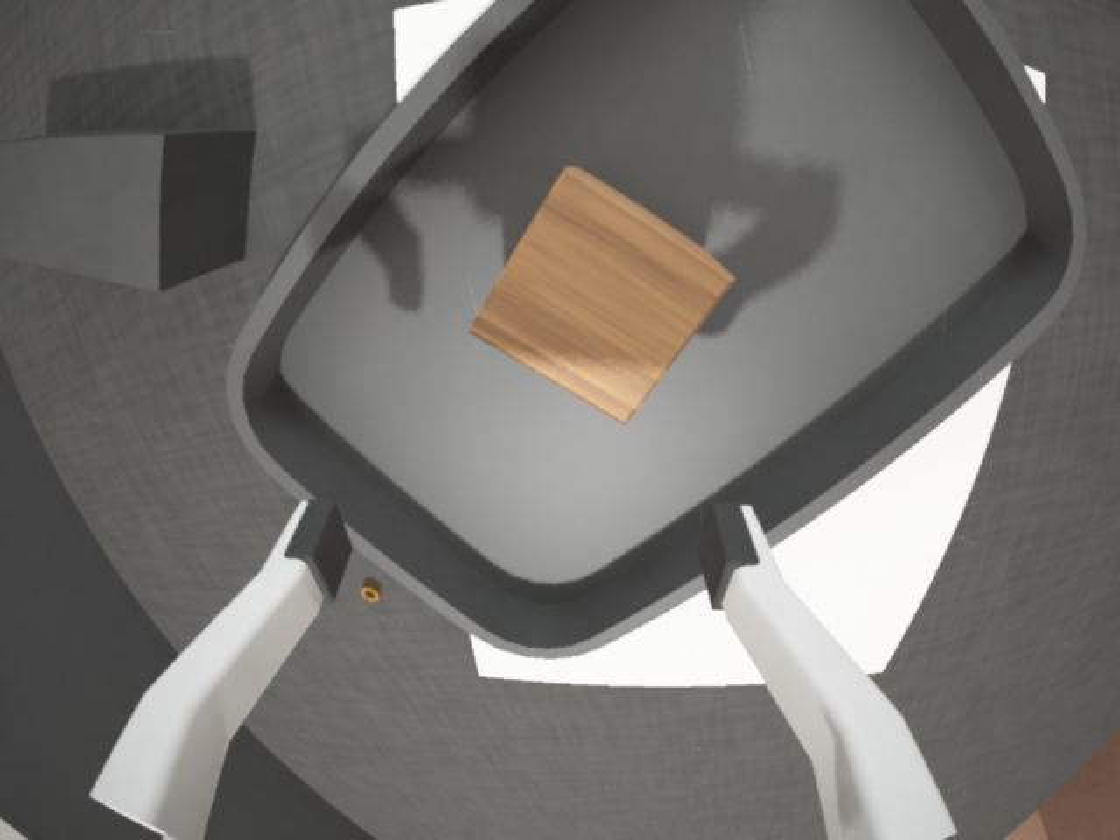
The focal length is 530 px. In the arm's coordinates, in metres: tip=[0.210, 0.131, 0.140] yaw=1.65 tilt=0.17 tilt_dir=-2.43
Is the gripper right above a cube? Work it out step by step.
Cube: at (601, 296)
Where the gripper would land: (552, 404)
Error right in the image ≈ 0.018 m
Error up in the image ≈ 0.053 m
Image right, in the arm's axes = (cos(yaw), sin(yaw)) = (cos(1.65), sin(1.65)) = (-0.079, 0.997)
Image up, in the arm's axes = (-sin(yaw), cos(yaw)) = (-0.997, -0.079)
Move = error right · image right + error up · image up = 0.018 · (-0.079, 0.997) + 0.053 · (-0.997, -0.079) = (-0.054, 0.014) m
New position = tip + move = (0.210, 0.131) + (-0.054, 0.014) = (0.156, 0.145) m
Length of the move = √((-0.054)² + 0.014²) = 0.056 m
Lined up (within 0.02 m)? 0.056 ≥ 0.02, so no
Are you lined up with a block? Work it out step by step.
Block: at (128, 203)
Where the gripper would land: (552, 404)
Error right in the image ≈ -0.134 m
Error up in the image ≈ 0.090 m
Image right, in the arm's axes = (cos(yaw), sin(yaw)) = (cos(1.65), sin(1.65)) = (-0.079, 0.997)
Image up, in the arm's axes = (-sin(yaw), cos(yaw)) = (-0.997, -0.079)
Move = error right · image right + error up · image up = -0.134 · (-0.079, 0.997) + 0.090 · (-0.997, -0.079) = (-0.079, -0.141) m
New position = tip + move = (0.210, 0.131) + (-0.079, -0.141) = (0.131, -0.010) m
Length of the move = √((-0.079)² + (-0.141)²) = 0.162 m
Lined up (within 0.02 m)? 0.162 ≥ 0.02, so no
